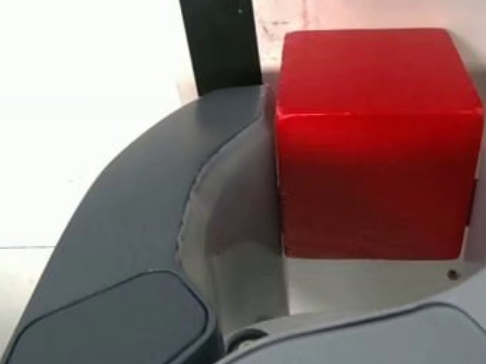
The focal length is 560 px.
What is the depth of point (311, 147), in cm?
10.9
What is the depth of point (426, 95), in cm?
10.9
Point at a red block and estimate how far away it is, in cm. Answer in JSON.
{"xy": [380, 110], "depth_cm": 10.5}
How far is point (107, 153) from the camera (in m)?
0.167
